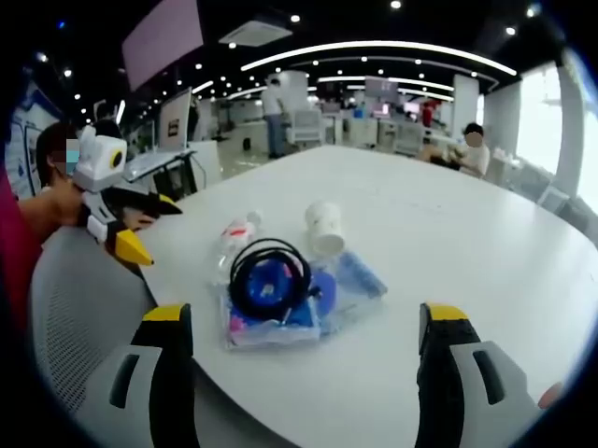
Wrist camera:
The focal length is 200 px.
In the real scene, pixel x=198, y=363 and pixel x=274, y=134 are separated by 3.895 meters, point to point.
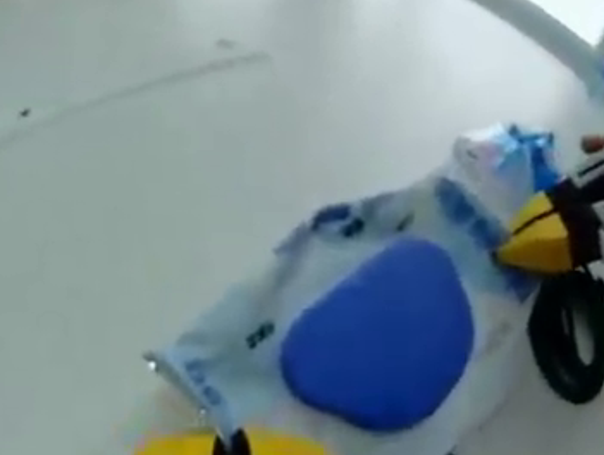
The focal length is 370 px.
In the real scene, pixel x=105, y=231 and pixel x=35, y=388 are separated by 0.087 meters, point to point.
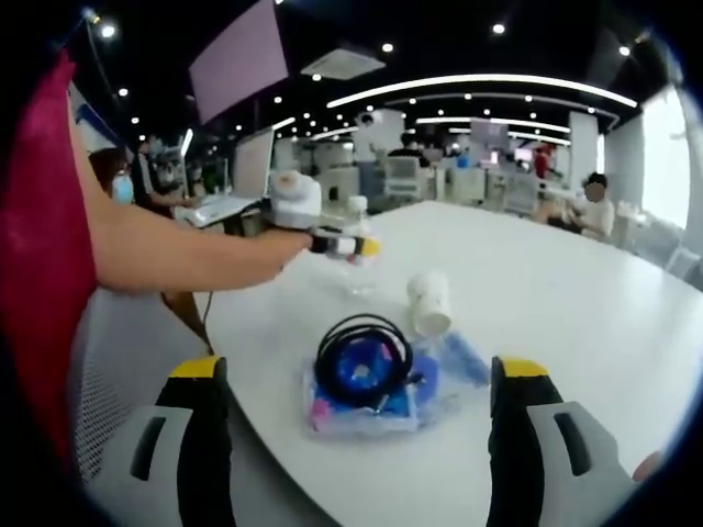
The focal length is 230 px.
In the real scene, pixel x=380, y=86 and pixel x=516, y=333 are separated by 5.045 meters, point to point.
